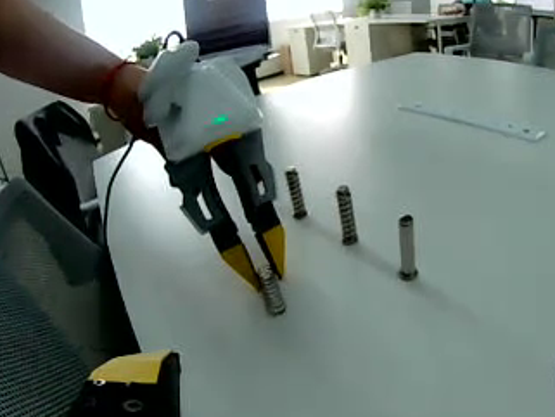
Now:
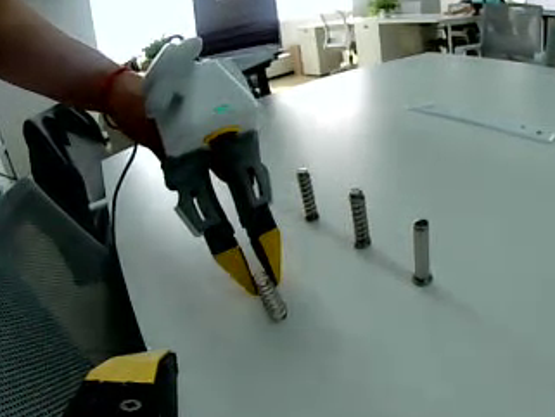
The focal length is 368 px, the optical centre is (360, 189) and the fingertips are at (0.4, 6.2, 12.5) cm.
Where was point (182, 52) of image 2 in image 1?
[180, 57]
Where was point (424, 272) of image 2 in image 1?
[410, 267]
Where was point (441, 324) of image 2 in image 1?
[436, 321]
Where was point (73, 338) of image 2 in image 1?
[67, 337]
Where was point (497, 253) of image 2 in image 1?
[485, 250]
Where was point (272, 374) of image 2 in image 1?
[264, 368]
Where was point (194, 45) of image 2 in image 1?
[191, 49]
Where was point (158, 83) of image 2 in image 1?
[156, 91]
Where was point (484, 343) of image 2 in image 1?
[474, 338]
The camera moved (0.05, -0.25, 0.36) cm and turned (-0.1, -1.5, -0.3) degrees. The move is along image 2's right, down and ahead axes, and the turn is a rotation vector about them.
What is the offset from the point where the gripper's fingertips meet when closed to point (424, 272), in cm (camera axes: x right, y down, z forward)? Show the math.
In image 1: (410, 267)
Lens distortion: small
Corrected for the turn = (410, 267) rotated by (0.1, 1.5, 0.3) degrees = (419, 267)
Shift in x = 419 - 424 = -5 px, too small to triangulate
Estimated depth ≈ 29.1 cm
Right of the camera ≈ 5.2 cm
Down from the camera ≈ 6.7 cm
Offset = (right, down, depth) - fingertips = (5.2, 6.7, 29.1) - (0.4, 6.2, 12.5) = (4.8, 0.5, 16.6) cm
Would the fingertips close on that exact spot? no
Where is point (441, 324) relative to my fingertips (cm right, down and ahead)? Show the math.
In image 1: (436, 321)
Lens distortion: small
Corrected for the turn = (436, 321) rotated by (0.1, 1.5, 0.3) degrees = (445, 321)
Shift in x = 445 - 441 = 4 px, too small to triangulate
Estimated depth ≈ 25.5 cm
Right of the camera ≈ 6.0 cm
Down from the camera ≈ 10.0 cm
Offset = (right, down, depth) - fingertips = (6.0, 10.0, 25.5) - (0.4, 6.2, 12.5) = (5.6, 3.8, 13.0) cm
Would the fingertips close on that exact spot? no
